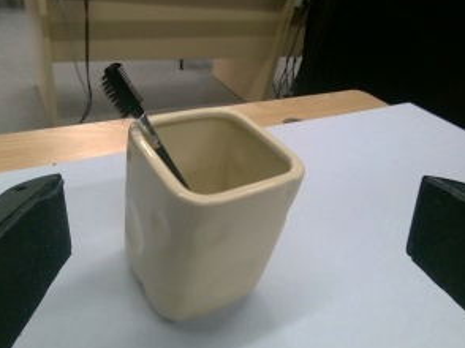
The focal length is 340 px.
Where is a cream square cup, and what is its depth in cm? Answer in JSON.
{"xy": [207, 222], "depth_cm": 15.9}
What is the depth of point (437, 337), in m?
0.240
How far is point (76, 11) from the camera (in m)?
1.315
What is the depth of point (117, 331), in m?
0.209
